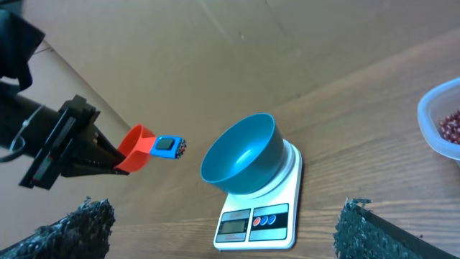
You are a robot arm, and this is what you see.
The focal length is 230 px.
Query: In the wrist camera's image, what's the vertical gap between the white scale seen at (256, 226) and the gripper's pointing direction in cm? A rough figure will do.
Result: 22 down
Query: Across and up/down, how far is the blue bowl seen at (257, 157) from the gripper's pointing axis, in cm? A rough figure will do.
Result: 4 right; 11 down
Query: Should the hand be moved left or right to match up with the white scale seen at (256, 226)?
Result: right
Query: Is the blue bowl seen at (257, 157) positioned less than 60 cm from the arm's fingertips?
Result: Yep
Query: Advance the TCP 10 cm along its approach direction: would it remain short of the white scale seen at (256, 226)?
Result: Yep
